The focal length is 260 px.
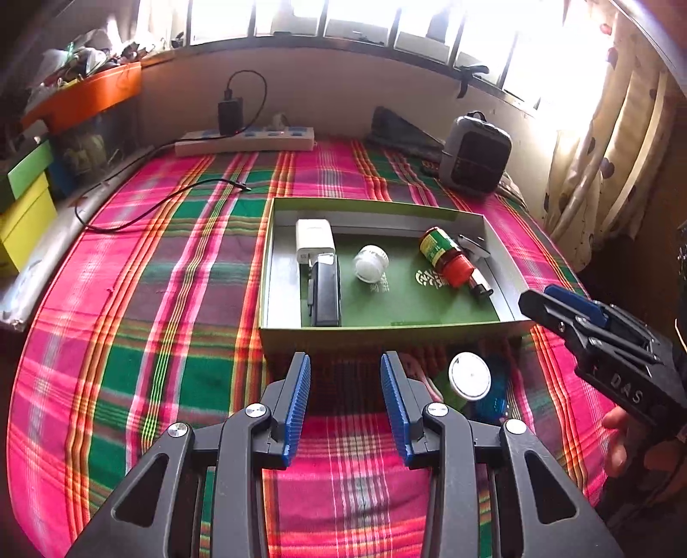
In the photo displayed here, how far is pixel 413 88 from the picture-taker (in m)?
0.414

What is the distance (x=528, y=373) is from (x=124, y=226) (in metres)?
0.456

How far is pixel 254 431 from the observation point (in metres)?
0.070

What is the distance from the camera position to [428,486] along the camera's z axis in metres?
0.129

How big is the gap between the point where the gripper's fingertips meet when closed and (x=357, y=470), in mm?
74

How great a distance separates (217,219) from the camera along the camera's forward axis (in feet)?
0.832

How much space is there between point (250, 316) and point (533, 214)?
80.0 centimetres

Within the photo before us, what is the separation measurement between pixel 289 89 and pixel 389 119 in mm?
212

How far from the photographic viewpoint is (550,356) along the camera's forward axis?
20.7cm

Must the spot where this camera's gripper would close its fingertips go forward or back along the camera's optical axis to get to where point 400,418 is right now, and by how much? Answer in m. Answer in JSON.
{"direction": "back", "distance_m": 0.054}

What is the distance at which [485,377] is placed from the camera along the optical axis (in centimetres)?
15.3

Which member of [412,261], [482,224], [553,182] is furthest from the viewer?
[553,182]

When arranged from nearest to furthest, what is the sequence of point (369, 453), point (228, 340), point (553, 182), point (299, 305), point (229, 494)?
1. point (229, 494)
2. point (369, 453)
3. point (228, 340)
4. point (299, 305)
5. point (553, 182)

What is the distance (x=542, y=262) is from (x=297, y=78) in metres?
0.543

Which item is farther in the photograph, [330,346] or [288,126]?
[288,126]

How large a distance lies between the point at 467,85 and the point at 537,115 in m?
0.241

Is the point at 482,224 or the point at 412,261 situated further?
the point at 482,224

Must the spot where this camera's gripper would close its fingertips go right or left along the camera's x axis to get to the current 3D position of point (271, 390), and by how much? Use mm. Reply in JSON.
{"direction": "left", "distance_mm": 26}

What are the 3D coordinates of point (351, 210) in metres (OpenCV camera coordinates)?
(0.009, -0.081, 0.257)

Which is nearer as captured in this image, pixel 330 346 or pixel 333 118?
pixel 330 346

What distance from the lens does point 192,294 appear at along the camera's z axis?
0.194 meters

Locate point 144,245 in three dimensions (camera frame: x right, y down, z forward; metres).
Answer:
(-0.210, -0.049, 0.220)

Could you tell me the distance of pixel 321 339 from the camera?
0.521 feet

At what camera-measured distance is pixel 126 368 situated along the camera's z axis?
142 millimetres

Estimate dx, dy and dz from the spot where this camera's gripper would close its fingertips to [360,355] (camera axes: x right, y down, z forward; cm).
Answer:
(1.2, 1.0, 5.0)

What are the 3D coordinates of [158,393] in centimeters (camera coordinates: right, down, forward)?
(-12.7, 7.0, 13.9)

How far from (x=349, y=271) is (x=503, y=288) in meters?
0.169
